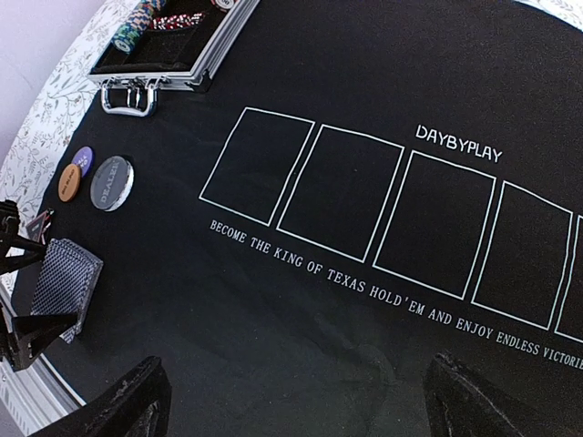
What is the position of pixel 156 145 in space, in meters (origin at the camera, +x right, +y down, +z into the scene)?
(-0.141, -0.074, 0.293)

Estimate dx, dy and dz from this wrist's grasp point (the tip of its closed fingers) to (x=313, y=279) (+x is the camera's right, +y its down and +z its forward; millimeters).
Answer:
(13, -8, 125)

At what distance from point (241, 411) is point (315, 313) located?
9.8cm

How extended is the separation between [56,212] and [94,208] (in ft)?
0.280

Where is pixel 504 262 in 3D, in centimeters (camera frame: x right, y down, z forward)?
(15.1, 3.3, 18.6)

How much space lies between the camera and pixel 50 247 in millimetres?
259

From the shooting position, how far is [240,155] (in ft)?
0.861

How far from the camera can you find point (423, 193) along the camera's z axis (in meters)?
0.214

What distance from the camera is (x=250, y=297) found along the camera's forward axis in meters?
0.226

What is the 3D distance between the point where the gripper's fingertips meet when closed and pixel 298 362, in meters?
0.123

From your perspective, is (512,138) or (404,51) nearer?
(512,138)

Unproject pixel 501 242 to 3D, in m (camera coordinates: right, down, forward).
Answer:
(0.150, 0.019, 0.190)

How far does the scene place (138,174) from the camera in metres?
0.289

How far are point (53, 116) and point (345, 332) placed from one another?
1.740ft

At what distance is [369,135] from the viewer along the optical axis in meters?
0.237

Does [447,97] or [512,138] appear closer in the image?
[512,138]

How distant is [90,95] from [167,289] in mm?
328

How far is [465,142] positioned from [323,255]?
0.143 m

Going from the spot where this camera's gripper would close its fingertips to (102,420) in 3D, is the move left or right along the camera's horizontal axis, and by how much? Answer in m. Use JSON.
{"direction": "left", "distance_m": 0.049}

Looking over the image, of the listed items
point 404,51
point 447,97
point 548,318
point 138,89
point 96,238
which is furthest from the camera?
point 138,89

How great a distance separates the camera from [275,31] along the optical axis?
297 mm

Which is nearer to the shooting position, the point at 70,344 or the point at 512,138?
the point at 512,138

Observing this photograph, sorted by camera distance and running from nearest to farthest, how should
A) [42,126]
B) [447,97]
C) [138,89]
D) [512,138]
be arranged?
[512,138]
[447,97]
[138,89]
[42,126]

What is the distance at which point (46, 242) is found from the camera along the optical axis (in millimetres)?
309

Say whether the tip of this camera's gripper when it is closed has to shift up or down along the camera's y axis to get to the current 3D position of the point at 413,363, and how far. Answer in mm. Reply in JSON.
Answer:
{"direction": "down", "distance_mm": 48}

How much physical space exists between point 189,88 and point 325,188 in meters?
0.187

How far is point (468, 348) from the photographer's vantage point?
0.582 feet
